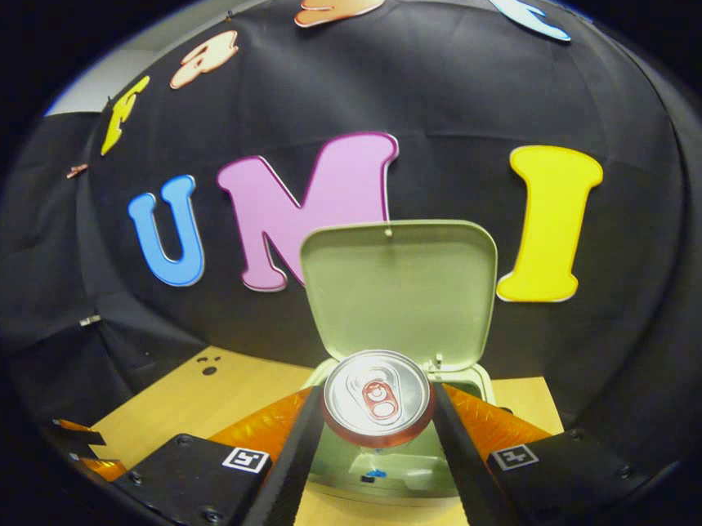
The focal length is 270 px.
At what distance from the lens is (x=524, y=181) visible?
303mm

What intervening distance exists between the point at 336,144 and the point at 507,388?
68.8cm

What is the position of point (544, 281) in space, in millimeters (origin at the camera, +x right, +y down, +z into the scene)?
(321, 29, 351)

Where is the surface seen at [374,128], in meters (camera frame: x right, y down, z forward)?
(0.030, -0.230, 0.346)

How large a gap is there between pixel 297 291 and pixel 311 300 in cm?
23.1

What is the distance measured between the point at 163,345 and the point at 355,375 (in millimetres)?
1039

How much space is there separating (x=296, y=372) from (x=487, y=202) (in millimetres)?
681

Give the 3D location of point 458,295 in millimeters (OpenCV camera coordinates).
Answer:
(103, 34, 237)

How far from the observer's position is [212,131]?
1.366 ft

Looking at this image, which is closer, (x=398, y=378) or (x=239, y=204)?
(x=398, y=378)

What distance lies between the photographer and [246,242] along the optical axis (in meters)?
0.491

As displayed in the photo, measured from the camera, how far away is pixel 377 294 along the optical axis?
0.266 meters

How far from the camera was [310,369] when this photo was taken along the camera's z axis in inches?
27.45

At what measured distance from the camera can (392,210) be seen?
0.389m

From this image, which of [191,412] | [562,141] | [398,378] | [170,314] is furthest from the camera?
[170,314]

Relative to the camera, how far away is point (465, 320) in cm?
24.5

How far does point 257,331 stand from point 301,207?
407 millimetres

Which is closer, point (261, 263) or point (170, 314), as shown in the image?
point (261, 263)

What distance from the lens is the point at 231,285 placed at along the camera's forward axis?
0.566 metres

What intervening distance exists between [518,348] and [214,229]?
2.286 ft

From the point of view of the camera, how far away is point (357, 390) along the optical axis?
0.106 m

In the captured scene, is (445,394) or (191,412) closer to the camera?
(445,394)

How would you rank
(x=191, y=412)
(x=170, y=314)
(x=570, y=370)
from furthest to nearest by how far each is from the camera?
(x=170, y=314)
(x=191, y=412)
(x=570, y=370)
